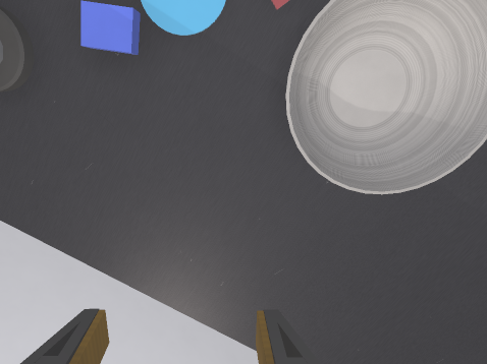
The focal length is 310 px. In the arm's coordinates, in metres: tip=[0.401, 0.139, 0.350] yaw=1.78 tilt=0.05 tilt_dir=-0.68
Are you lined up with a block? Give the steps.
Block: at (110, 27)
Going straight down, the gripper lands at: (219, 144)
Gap right in the picture ≈ -0.107 m
Gap up in the picture ≈ 0.122 m
Picture right, in the arm's axes = (cos(yaw), sin(yaw)) = (cos(1.78), sin(1.78)) = (-0.208, 0.978)
Picture up, in the arm's axes = (-sin(yaw), cos(yaw)) = (-0.978, -0.208)
Move = gap right × picture right + gap up × picture up = -0.107 × (-0.208, 0.978) + 0.122 × (-0.978, -0.208) = (-0.097, -0.130) m
New position = tip + move = (0.401, 0.139) + (-0.097, -0.130) = (0.304, 0.009) m
Length of the move = √((-0.097)² + (-0.130)²) = 0.162 m
Lined up (within 0.02 m)? 0.162 ≥ 0.02, so no
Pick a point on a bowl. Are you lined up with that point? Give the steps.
Bowl: at (400, 77)
Going straight down, the gripper lands at: (219, 144)
Gap right in the picture ≈ 0.191 m
Gap up in the picture ≈ 0.073 m
Picture right, in the arm's axes = (cos(yaw), sin(yaw)) = (cos(1.78), sin(1.78)) = (-0.208, 0.978)
Picture up, in the arm's axes = (-sin(yaw), cos(yaw)) = (-0.978, -0.208)
Move = gap right × picture right + gap up × picture up = 0.191 × (-0.208, 0.978) + 0.073 × (-0.978, -0.208) = (-0.111, 0.172) m
New position = tip + move = (0.401, 0.139) + (-0.111, 0.172) = (0.290, 0.311) m
Length of the move = √((-0.111)² + 0.172²) = 0.205 m
Lined up (within 0.02 m)? 0.205 ≥ 0.02, so no
